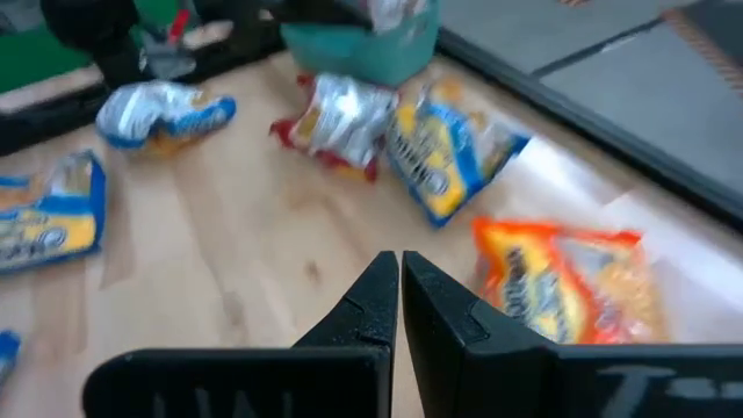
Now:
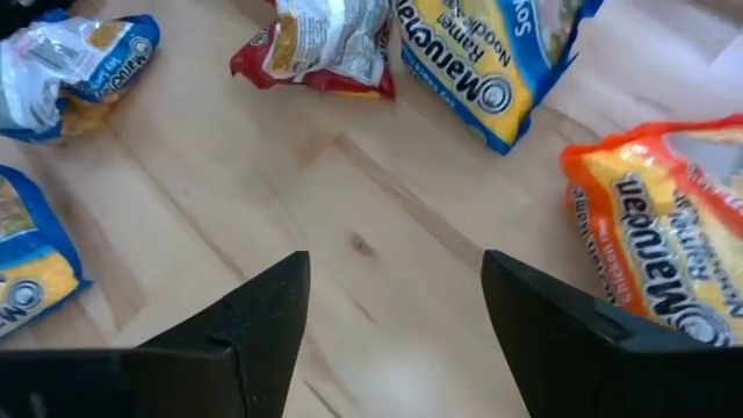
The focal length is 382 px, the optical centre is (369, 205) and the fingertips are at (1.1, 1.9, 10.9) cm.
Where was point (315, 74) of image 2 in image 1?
[325, 152]
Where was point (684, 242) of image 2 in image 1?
[539, 293]
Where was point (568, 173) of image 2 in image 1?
[477, 244]
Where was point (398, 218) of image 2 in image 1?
[348, 258]
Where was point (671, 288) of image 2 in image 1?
[517, 318]
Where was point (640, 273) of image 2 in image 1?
[502, 309]
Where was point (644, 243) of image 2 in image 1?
[512, 291]
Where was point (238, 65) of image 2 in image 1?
[275, 126]
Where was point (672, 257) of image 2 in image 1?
[526, 300]
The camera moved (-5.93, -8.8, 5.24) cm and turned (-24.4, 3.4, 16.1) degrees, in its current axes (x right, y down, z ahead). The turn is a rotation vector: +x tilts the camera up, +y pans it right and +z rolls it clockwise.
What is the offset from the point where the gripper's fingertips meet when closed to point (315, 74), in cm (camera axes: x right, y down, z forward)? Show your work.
Match in image 1: (325, 152)
Lens distortion: small
With the camera's turn undone = (325, 152) rotated by (24.4, -3.4, -16.1) degrees = (252, -14)
Parallax in y = -14 - 74 = -88 px
Pixels from centre = -14 - 205 = -219 px
Depth = (focal length * move down - pixels from centre * move ahead) / parallax = (382 * (-8.8) - (-219) * 5.24) / (-88) = (-3361.6 - (-1147.56)) / (-88) = -2214.04 / (-88) = 25.2 cm
Right of the camera = (x - centre x) * depth / focal length = (315 - 369) * 25.2 / 382 = -3.6 cm
Down from the camera = (y - centre y) * depth / focal length = (74 - 205) * 25.2 / 382 = -8.6 cm
From the fingertips = (right, down, depth) - fingertips = (-3.6, -8.6, 25.2) - (1.1, 1.9, 10.9) = (-4.7, -10.5, 14.3) cm
Would the fingertips close on that exact spot? no
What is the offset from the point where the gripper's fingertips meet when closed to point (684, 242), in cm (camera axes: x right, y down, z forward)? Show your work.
Match in image 1: (539, 293)
Lens distortion: small
With the camera's turn undone = (539, 293) rotated by (24.4, -3.4, -16.1) degrees = (510, 82)
Parallax in x = 510 - 684 = -174 px
Pixels from centre = 510 - 369 = 141 px
Depth = (focal length * move right - pixels from centre * move ahead) / parallax = (382 * (-5.93) - 141 * 5.24) / (-174) = (-2265.26 - 738.84) / (-174) = -3004.1 / (-174) = 17.3 cm
Right of the camera: about 14.5 cm
Down from the camera: about 1.7 cm
From the fingertips = (right, down, depth) - fingertips = (14.5, 1.7, 17.3) - (1.1, 1.9, 10.9) = (13.4, -0.2, 6.4) cm
Would the fingertips close on that exact spot? no
